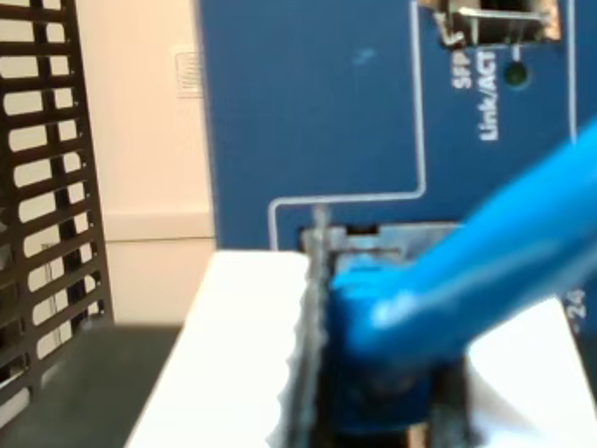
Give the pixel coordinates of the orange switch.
I can't tell, because I don't see any orange switch.
Give the pixel coordinates of the blue network switch.
(x=303, y=68)
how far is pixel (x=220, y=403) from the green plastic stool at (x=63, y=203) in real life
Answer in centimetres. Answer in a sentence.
This photo doesn't show any green plastic stool.
